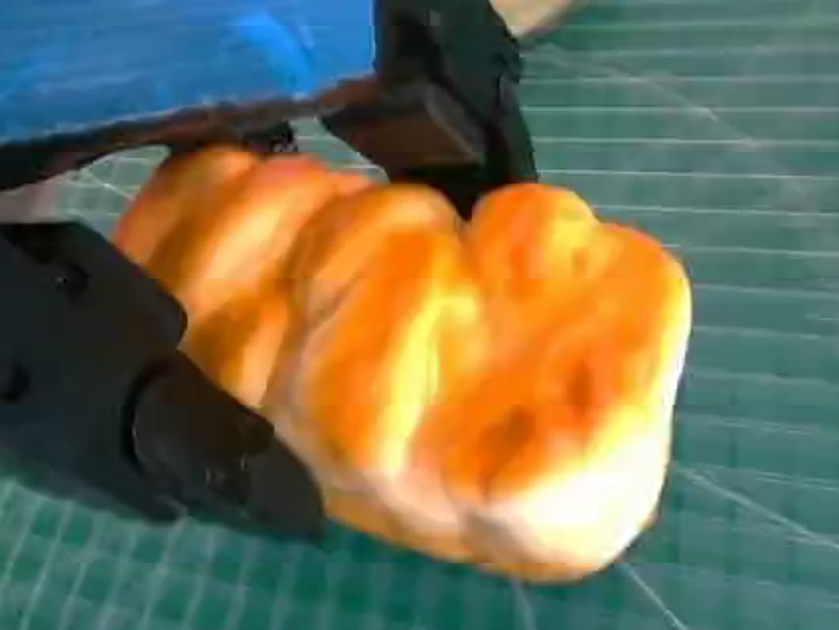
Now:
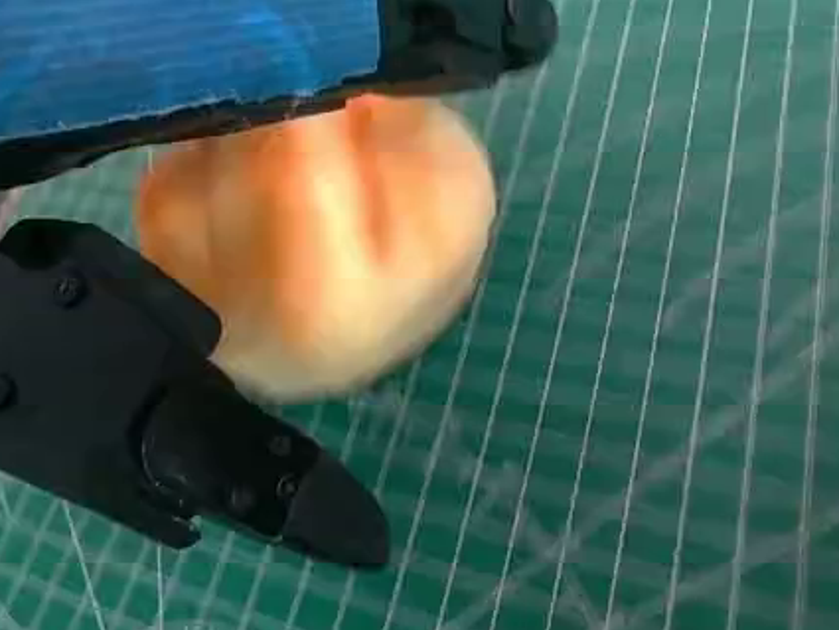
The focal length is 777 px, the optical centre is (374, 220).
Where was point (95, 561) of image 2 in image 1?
hidden
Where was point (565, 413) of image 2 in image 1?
[677, 39]
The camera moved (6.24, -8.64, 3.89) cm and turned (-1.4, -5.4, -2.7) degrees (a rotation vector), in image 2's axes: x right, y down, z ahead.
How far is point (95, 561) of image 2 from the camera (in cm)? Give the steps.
Match in image 1: hidden, so can't triangulate
Estimated depth ~ 16.9 cm
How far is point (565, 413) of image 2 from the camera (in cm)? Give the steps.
Match in image 1: (677, 39)
Lens distortion: small
Corrected for the turn = (677, 39) rotated by (1.4, 5.4, 2.7) degrees = (776, 28)
Disparity in y = 28 - 413 = -385 px
Pixels from centre = 28 - 220 = -192 px
Depth = (focal length * move down - pixels from centre * move ahead) / disparity = (777 * (-8.64) - (-192) * 3.89) / (-385) = (-6713.28 - (-746.88)) / (-385) = -5966.4 / (-385) = 15.5 cm
